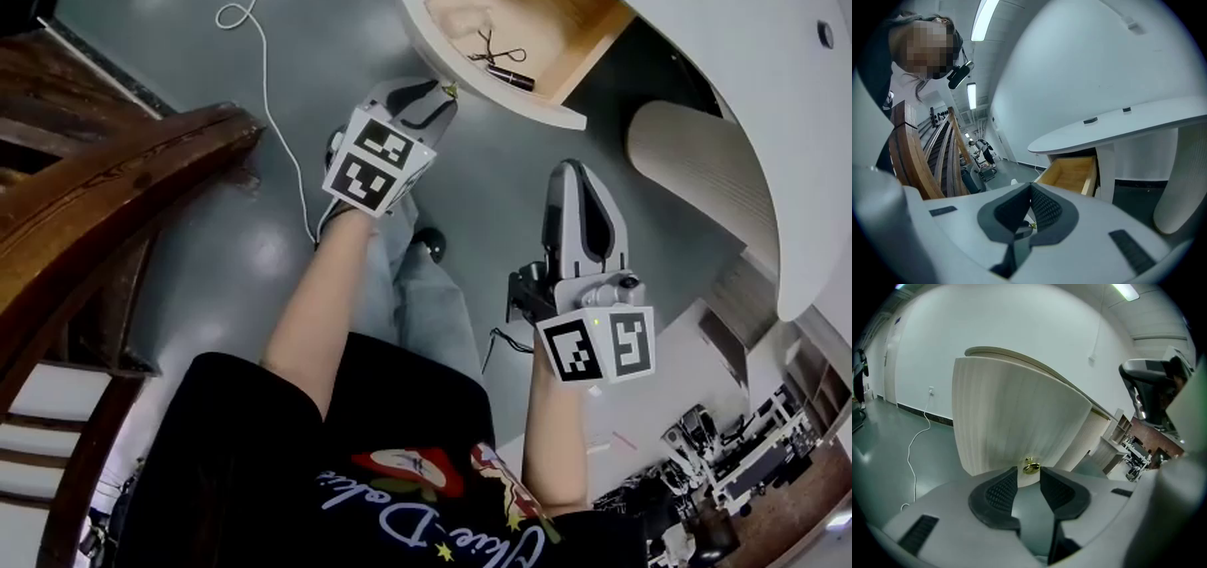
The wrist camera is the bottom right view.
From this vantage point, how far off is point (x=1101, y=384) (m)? 0.860 m
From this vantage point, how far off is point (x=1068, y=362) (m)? 0.725 m
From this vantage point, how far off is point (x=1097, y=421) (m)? 0.563 m
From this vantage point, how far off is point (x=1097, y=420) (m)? 0.560 m
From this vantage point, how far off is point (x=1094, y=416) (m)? 0.554 m
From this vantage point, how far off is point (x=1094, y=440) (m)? 0.641 m
